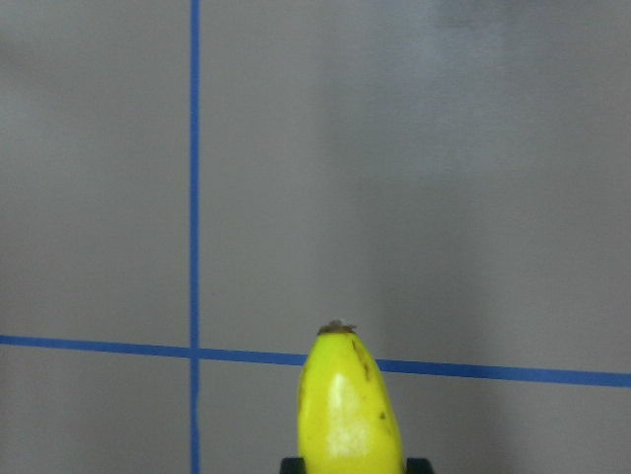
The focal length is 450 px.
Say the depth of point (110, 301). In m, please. That's 0.470 m.
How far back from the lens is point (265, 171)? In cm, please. Its depth is about 42.5 cm.
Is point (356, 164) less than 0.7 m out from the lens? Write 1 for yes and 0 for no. 1
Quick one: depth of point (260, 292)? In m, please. Roughly 0.421 m from the viewpoint.
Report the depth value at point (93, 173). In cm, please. Maybe 48.4 cm.
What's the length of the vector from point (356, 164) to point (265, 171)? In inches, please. ~3.4 in
